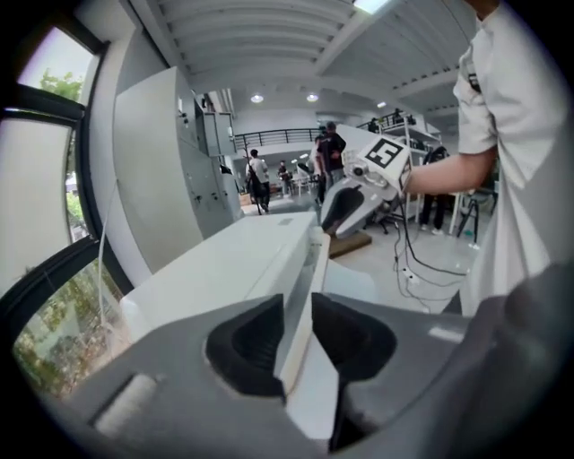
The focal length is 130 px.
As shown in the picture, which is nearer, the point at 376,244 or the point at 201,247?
the point at 201,247

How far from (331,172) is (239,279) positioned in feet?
8.015

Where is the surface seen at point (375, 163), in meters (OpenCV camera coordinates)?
(0.133, -0.106, 0.190)

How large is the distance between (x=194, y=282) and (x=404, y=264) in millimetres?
1846

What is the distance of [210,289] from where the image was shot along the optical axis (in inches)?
5.53

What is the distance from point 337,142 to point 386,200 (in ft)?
7.577

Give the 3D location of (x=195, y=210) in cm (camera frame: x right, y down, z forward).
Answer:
(-46.8, -8.5, 55.8)

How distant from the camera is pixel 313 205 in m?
3.364

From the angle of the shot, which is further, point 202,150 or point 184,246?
point 202,150

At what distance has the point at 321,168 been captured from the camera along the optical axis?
262.7cm

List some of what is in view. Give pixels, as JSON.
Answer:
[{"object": "people", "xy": [258, 176]}]

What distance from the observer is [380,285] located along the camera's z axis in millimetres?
1141

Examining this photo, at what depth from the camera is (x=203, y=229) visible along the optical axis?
1.997 ft

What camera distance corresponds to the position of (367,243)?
5.984 feet

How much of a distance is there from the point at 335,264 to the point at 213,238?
47.0cm

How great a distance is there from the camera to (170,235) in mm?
530

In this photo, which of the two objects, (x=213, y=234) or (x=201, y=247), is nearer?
(x=201, y=247)

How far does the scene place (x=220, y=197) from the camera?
3.426ft
